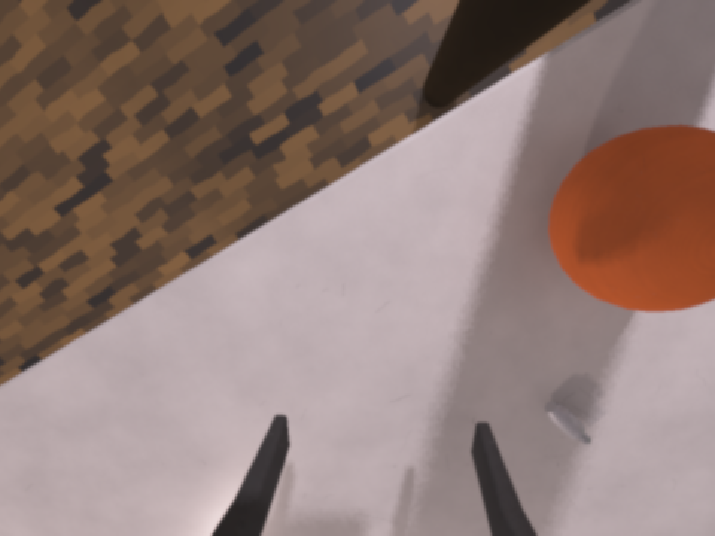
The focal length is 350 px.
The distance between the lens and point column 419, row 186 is 15.9 centimeters.
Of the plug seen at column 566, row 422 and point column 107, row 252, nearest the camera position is the plug seen at column 566, row 422.
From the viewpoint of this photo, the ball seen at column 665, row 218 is 9.3 centimeters away.
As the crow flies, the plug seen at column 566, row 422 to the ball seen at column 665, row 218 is 13.5 centimeters.
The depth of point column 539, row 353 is 18.0 centimeters.
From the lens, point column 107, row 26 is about 94.7 centimeters away.
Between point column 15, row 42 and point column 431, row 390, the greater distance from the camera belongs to point column 15, row 42.
